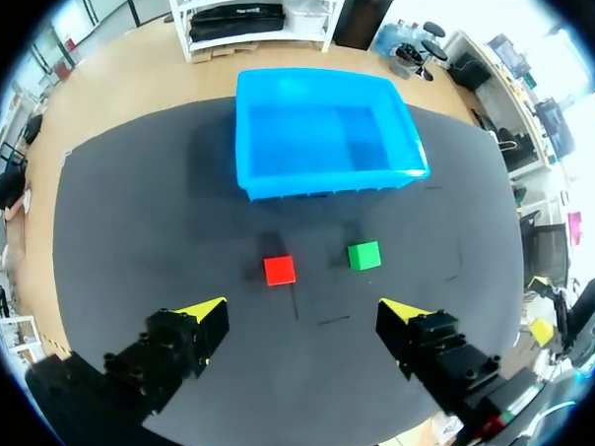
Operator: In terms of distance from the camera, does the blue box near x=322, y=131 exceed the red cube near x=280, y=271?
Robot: Yes.
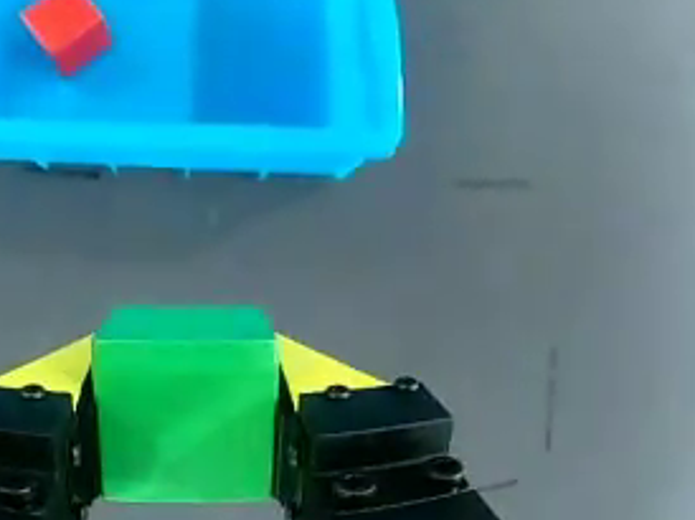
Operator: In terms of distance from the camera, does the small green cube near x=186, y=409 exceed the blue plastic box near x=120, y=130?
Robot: No.
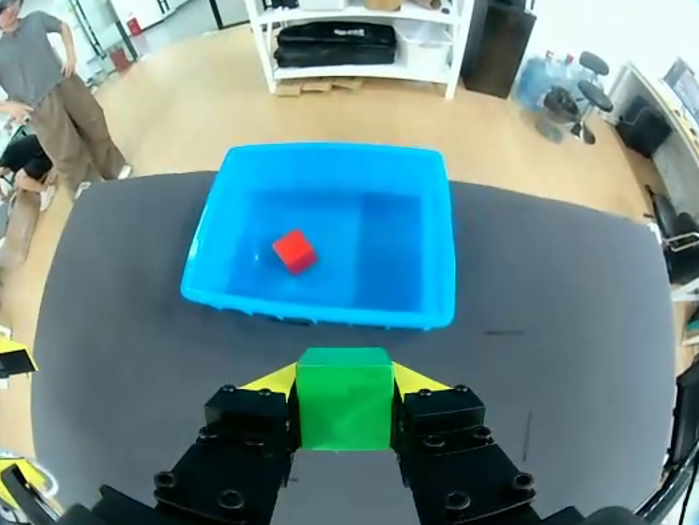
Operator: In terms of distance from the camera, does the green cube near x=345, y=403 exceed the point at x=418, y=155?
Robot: No.
